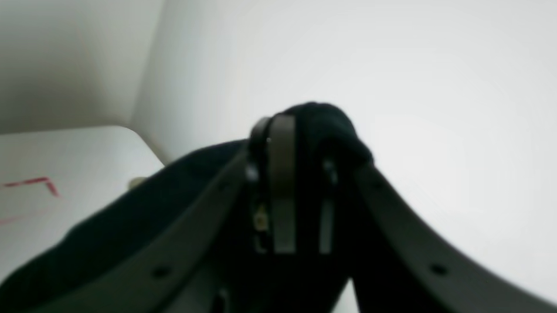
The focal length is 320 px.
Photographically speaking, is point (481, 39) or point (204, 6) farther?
point (204, 6)

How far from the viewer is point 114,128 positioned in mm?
847

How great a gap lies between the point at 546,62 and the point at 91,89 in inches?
37.24

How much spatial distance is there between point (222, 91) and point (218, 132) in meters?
0.10

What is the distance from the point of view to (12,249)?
0.52 meters

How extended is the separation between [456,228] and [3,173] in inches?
31.02

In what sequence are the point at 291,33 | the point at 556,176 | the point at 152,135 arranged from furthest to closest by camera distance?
the point at 152,135 > the point at 291,33 > the point at 556,176

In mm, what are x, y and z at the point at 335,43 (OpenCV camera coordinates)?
(103, -202, 570)

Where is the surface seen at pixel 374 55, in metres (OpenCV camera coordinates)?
(0.162, -0.170, 0.531)

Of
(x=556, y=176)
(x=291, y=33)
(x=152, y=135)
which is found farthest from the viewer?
(x=152, y=135)

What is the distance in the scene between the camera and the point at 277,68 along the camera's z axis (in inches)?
25.73

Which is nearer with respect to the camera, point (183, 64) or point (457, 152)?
point (457, 152)

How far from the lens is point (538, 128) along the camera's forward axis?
409 mm

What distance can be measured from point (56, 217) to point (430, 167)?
64.5 cm

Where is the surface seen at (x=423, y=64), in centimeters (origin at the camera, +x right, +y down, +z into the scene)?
(22.7, -14.3, 48.6)

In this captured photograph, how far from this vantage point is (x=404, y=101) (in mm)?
512

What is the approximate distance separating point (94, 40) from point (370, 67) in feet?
2.12

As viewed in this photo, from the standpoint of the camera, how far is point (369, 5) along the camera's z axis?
526 millimetres

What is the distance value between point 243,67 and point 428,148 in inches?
16.57

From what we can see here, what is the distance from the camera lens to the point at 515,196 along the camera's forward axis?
1.424ft

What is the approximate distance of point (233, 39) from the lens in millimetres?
714

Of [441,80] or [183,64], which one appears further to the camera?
[183,64]

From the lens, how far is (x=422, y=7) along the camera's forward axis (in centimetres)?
47.7
